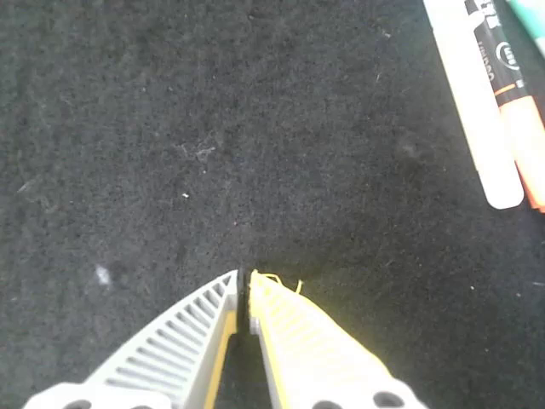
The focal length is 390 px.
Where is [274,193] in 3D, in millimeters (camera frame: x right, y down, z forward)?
(4, -3, 145)

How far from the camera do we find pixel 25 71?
14.6 centimetres

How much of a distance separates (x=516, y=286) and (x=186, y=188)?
0.421 feet

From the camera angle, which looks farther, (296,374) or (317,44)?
(317,44)

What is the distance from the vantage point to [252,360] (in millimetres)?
128

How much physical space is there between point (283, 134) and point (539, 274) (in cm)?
11.0

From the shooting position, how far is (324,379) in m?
0.081

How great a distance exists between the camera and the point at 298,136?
148 millimetres

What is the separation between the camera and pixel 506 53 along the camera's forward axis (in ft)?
0.504

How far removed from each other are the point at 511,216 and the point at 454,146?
34 mm

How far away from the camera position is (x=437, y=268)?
0.144m

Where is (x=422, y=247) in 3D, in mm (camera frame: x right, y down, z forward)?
(60, 17, 145)

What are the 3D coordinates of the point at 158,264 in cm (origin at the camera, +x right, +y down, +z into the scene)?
(-3.8, 2.3, 14.0)

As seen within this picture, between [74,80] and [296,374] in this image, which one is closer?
[296,374]

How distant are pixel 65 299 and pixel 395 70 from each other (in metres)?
0.150

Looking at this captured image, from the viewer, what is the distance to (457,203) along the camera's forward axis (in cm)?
14.8

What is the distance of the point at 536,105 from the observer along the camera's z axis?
15.6 cm

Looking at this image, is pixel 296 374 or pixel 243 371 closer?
pixel 296 374

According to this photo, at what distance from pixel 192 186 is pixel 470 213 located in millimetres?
106

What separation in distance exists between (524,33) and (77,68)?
180 millimetres

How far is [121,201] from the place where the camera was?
14.2 centimetres
